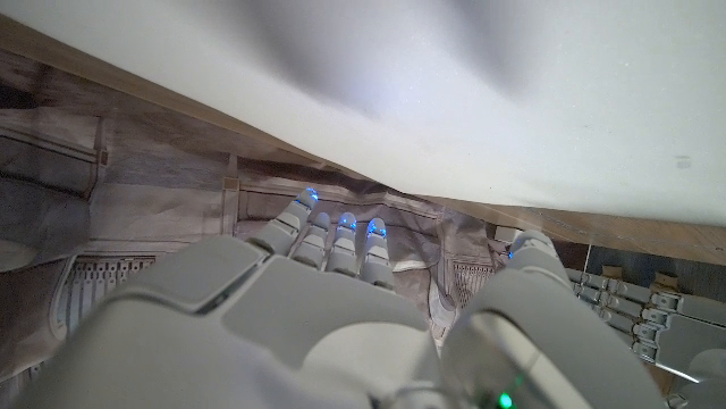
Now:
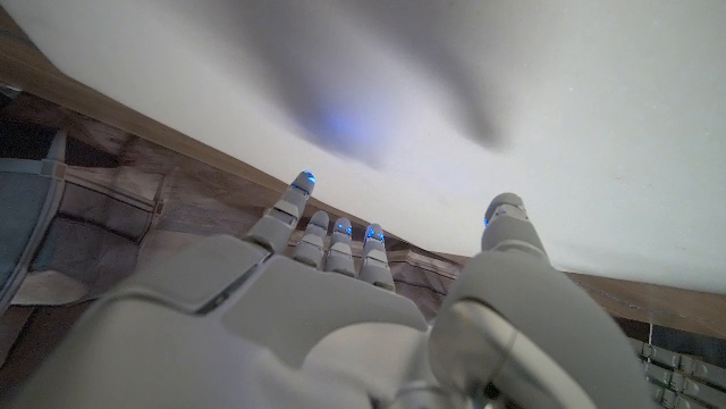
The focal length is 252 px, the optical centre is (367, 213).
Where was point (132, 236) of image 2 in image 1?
[76, 192]
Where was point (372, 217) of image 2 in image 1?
[352, 163]
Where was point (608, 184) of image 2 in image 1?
[597, 121]
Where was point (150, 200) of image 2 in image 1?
[89, 148]
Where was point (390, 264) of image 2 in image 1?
[368, 206]
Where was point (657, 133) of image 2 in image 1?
[663, 65]
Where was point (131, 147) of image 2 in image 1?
[46, 81]
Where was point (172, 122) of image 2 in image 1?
[100, 47]
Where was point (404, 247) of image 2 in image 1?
[381, 189]
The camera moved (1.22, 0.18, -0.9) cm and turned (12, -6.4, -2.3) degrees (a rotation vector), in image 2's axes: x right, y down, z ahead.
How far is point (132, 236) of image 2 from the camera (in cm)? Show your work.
In image 1: (76, 192)
Lens distortion: small
Without the rotation = (76, 192) rotated by (-12, 6.4, 2.3) degrees = (134, 235)
Shift in x = 134 - 132 = 2 px, too small to triangulate
Depth by eye ≈ 45.5 cm
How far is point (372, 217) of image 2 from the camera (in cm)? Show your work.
In image 1: (352, 163)
Lens distortion: small
Without the rotation = (352, 163) rotated by (-12, 6.4, 2.3) degrees = (381, 216)
Shift in x = 381 - 372 = 9 px, too small to triangulate
Depth by eye ≈ 44.1 cm
